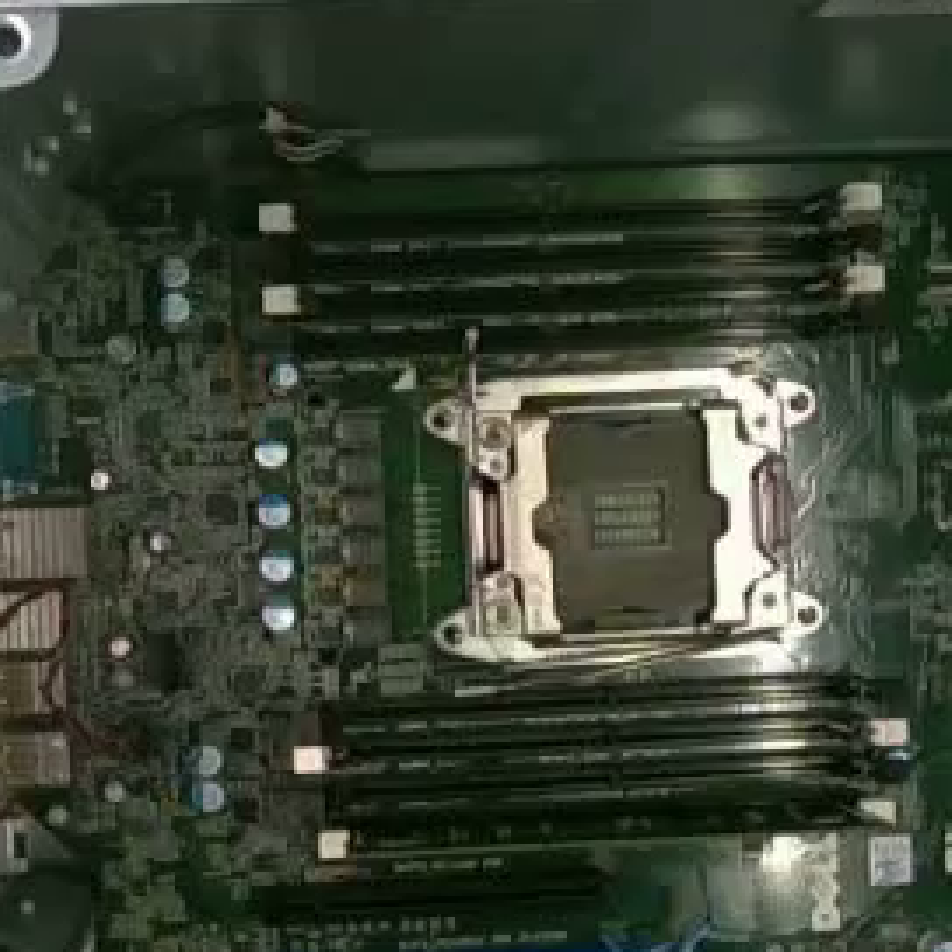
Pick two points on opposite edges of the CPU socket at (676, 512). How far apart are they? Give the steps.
True size: about 8.5 cm
Opposite edges: (468, 523), (793, 507)
Apparent size = sqrt((793 - 468)^2 + (523 - 507)^2) = 325 px
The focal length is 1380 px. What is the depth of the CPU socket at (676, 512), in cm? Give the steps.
Depth = focal length * true size / apparent size = 1380 * 8.5 / 325 = 36.1 cm
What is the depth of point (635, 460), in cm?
35.6
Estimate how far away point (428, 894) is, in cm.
35.9
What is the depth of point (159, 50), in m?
0.227
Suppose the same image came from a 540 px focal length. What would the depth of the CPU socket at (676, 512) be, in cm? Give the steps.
Depth = focal length * true size / apparent size = 540 * 8.5 / 325 = 14.1 cm
